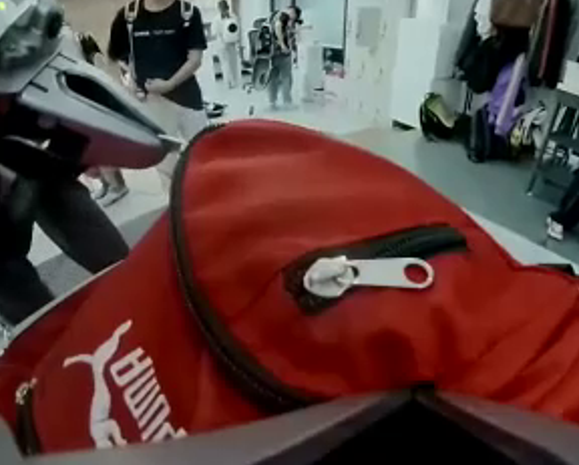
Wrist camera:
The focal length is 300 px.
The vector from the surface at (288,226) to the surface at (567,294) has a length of 0.14 m.
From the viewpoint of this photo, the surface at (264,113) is 3.91 m away.
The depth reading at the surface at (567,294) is 0.09 m.
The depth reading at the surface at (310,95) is 4.28 m.
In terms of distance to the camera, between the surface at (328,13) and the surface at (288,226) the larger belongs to the surface at (328,13).
